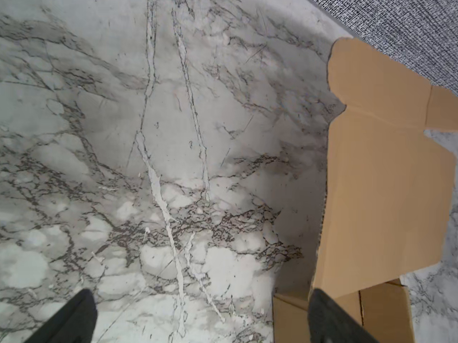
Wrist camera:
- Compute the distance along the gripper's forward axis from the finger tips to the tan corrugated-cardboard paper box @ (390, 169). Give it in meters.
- around 0.121 meters
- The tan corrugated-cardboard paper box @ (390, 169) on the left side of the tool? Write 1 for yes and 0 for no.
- 0
